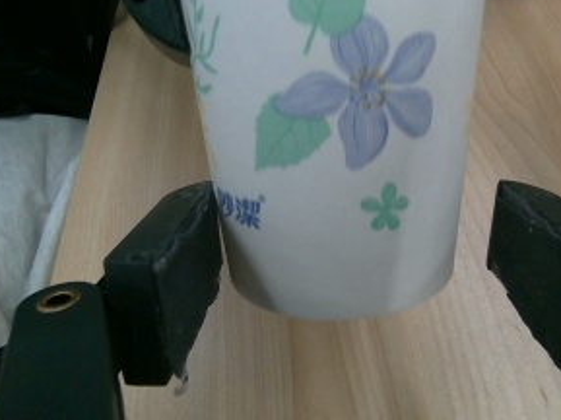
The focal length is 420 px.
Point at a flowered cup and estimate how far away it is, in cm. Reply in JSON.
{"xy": [334, 35], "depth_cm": 6.8}
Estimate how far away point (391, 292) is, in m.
0.086
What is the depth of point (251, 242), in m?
0.086
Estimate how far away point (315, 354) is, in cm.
17.1
